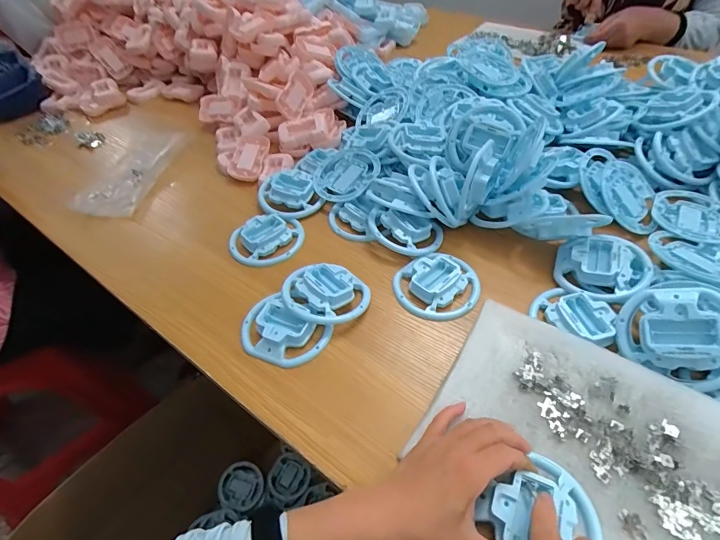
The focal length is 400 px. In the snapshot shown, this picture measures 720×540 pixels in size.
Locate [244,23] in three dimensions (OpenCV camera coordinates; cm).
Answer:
(-22.9, -49.0, 79.0)

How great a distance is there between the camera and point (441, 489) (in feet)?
0.973

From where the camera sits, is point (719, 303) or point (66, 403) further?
point (66, 403)

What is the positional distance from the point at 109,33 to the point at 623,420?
125.6cm

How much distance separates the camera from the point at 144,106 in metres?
0.884

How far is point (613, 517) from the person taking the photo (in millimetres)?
317

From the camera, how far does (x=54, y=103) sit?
874 millimetres

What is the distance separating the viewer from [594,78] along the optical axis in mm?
668

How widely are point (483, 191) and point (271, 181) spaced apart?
314 mm

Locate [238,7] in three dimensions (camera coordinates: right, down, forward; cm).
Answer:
(-25.5, -55.0, 83.4)

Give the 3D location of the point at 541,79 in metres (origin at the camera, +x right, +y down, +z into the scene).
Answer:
(0.315, -0.330, 0.689)

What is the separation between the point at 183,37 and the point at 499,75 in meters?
0.665

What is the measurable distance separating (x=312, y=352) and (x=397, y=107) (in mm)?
460

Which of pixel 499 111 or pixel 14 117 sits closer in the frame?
pixel 499 111

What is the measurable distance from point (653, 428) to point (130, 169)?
813 mm

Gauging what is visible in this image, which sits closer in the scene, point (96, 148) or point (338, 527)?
point (338, 527)

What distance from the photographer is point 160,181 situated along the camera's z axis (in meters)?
0.680

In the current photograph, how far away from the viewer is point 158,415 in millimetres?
782

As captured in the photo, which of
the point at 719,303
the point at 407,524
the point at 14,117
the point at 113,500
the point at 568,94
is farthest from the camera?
the point at 14,117

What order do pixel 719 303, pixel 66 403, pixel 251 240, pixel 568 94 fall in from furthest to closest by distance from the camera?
pixel 66 403
pixel 568 94
pixel 251 240
pixel 719 303

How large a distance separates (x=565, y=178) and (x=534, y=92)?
0.177m

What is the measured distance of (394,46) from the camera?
1001 millimetres

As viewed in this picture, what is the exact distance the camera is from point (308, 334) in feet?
1.460
